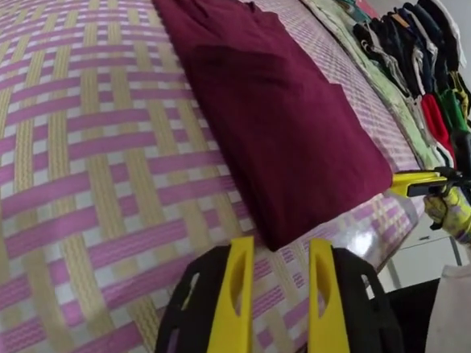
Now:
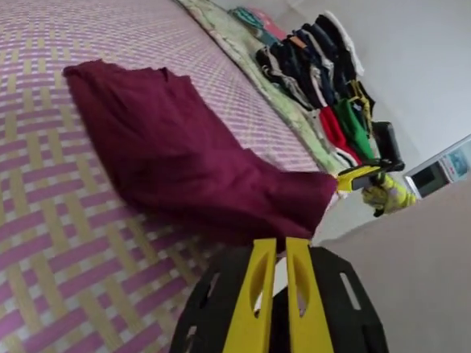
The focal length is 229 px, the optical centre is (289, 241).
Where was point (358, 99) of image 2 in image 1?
[458, 92]
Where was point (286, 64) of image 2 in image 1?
[387, 42]
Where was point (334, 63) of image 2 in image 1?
[439, 48]
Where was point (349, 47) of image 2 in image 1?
[455, 33]
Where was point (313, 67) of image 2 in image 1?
[417, 50]
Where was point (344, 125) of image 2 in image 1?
[448, 119]
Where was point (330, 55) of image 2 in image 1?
[435, 39]
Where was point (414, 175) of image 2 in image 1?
out of view
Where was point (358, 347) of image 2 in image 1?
on the gripper
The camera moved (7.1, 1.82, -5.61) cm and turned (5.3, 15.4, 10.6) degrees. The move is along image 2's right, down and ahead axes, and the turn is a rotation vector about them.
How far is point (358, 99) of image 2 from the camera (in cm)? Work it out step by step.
Same point in image 1: (458, 92)
Lens distortion: too large to triangulate
Depth by eye ≈ 125.0 cm
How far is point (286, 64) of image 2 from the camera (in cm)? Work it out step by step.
Same point in image 1: (387, 42)
Lens distortion: too large to triangulate
Depth by eye ≈ 91.5 cm
